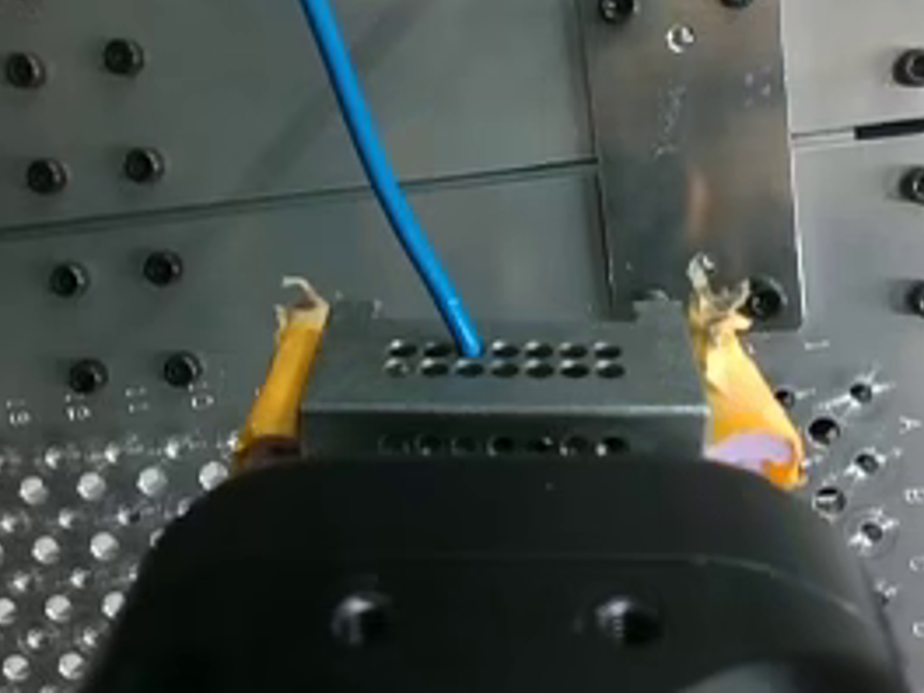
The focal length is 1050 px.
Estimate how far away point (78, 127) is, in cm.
30.9
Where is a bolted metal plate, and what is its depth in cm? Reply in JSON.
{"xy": [691, 138], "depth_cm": 28.9}
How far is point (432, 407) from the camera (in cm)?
10.6
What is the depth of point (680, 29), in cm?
28.5
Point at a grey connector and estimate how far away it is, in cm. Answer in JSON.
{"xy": [498, 411], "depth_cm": 10.6}
